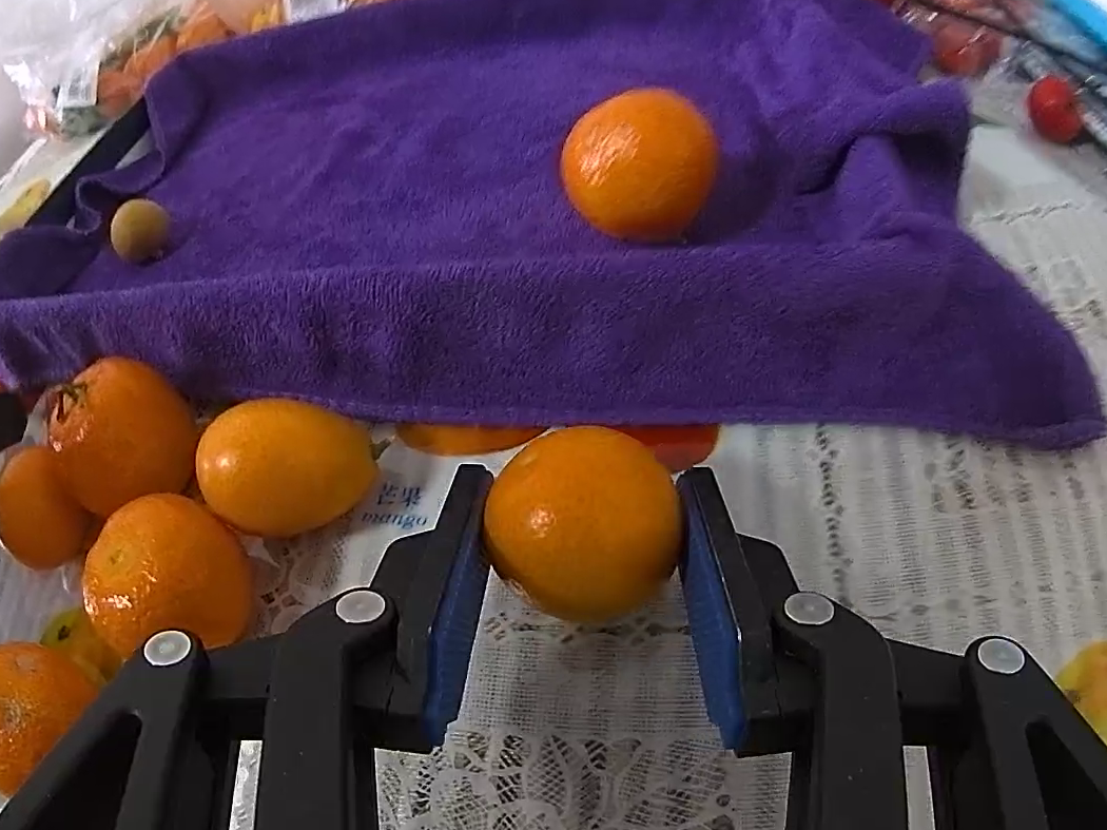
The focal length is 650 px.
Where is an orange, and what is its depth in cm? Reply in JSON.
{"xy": [581, 514], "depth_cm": 9.6}
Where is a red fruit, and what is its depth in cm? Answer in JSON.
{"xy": [1055, 114], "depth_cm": 19.8}
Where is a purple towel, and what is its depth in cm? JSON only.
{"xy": [382, 247], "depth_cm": 20.0}
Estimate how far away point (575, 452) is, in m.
0.10
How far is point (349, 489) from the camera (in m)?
0.13
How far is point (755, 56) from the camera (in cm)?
23.3
